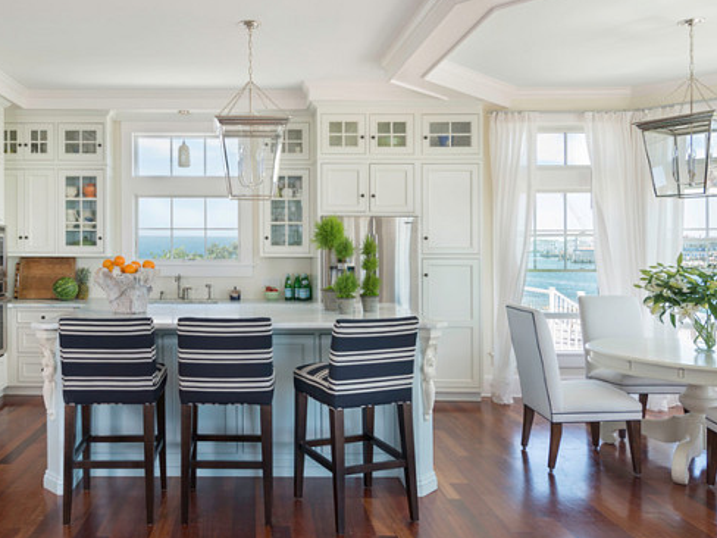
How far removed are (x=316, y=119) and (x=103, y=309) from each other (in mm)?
2642

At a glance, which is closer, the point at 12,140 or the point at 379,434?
the point at 379,434

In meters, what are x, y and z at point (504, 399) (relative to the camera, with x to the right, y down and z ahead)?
(1.27, 1.14, 5.59)

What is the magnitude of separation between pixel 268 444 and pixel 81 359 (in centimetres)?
99

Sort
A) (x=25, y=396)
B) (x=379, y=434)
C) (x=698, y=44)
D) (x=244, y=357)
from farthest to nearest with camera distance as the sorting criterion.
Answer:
(x=25, y=396)
(x=698, y=44)
(x=379, y=434)
(x=244, y=357)

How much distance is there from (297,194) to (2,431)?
310cm

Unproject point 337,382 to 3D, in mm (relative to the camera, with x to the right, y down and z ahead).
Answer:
(-101, 533, 2961)

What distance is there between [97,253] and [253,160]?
2.99 metres

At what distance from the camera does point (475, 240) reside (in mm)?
5683

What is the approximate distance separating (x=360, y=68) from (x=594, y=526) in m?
3.63

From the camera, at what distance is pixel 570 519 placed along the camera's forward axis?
3168mm

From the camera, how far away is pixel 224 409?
11.9 ft

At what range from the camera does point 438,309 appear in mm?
5642

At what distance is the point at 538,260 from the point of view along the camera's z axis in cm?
600

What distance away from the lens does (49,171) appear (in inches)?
226

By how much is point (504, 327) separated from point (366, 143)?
80.3 inches

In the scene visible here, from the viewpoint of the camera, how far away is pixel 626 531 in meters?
3.05

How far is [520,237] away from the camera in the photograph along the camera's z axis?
18.9ft

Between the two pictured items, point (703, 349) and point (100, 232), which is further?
point (100, 232)

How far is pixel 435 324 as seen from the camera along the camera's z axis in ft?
11.2

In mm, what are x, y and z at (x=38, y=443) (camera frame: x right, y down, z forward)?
(-2197, 1197, 4266)

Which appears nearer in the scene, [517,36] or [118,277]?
[118,277]

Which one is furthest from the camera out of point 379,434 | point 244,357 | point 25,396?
point 25,396
